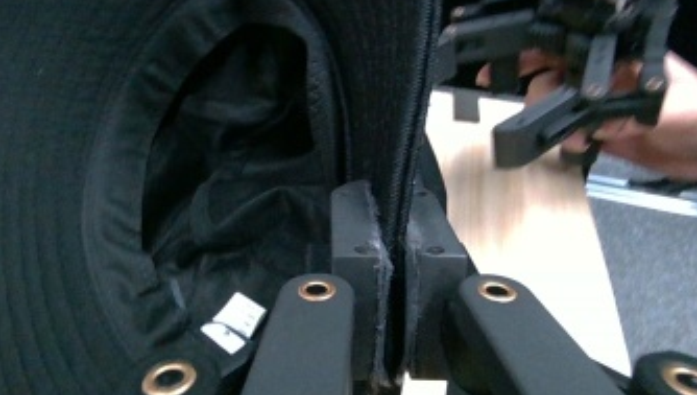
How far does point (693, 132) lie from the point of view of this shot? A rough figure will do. 263 mm
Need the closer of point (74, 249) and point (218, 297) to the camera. point (74, 249)
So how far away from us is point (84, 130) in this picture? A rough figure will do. 203 mm
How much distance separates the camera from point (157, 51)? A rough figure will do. 209 mm
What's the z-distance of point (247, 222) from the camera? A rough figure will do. 237 mm
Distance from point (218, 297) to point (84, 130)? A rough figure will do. 101 mm
